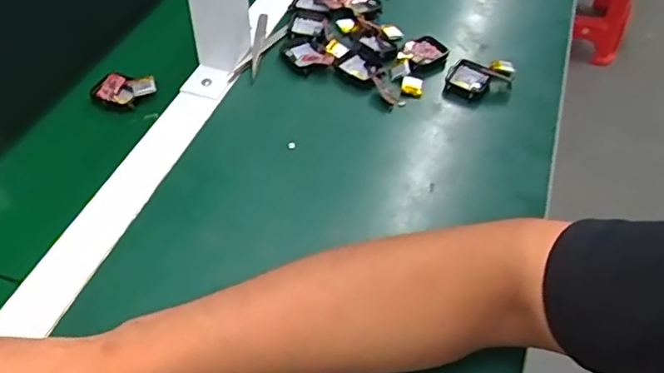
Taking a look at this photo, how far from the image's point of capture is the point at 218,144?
1.645 feet

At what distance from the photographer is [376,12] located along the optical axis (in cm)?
61.9

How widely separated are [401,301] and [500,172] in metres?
0.210

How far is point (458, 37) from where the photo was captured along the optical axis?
0.602 metres

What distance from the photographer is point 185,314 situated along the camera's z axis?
327 mm

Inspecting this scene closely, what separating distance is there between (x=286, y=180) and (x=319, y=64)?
5.41 inches

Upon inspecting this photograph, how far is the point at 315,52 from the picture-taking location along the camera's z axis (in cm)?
55.9

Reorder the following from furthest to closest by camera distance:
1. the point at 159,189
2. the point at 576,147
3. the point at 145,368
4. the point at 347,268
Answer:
the point at 576,147 > the point at 159,189 > the point at 347,268 > the point at 145,368

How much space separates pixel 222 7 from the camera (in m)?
0.516

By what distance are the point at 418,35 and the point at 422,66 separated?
3.9cm

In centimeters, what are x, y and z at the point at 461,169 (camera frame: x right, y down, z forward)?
(10.9, -1.4, 49.2)

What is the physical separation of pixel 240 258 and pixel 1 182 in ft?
2.004

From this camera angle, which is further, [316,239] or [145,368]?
[316,239]

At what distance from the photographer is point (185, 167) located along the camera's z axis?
483 millimetres

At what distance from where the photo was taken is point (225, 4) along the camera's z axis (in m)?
0.515

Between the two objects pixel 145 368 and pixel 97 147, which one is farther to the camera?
pixel 97 147

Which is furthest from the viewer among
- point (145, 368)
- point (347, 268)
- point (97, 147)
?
point (97, 147)

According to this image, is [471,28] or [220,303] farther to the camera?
[471,28]

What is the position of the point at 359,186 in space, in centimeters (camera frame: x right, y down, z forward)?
(2.3, 0.0, 48.0)

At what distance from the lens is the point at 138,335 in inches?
12.57

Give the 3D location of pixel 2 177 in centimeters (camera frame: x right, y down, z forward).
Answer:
(-48.4, -1.3, 85.7)

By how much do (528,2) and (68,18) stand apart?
1.821 feet

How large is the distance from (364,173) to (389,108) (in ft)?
0.266
